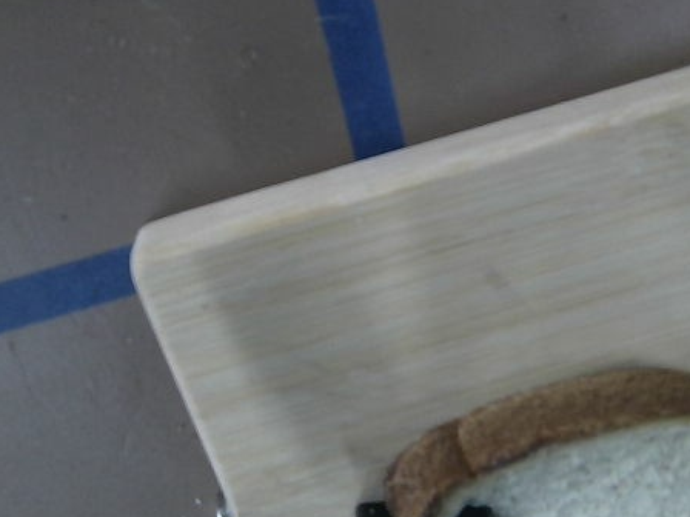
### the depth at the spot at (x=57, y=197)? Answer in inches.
5.2 in

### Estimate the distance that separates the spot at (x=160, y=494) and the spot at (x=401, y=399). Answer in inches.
2.4 in

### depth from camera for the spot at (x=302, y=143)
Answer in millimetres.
134 mm

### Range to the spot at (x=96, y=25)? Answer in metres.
0.122 m

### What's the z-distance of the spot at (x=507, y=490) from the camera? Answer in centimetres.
13.7 cm

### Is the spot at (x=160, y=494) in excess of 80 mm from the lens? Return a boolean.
True

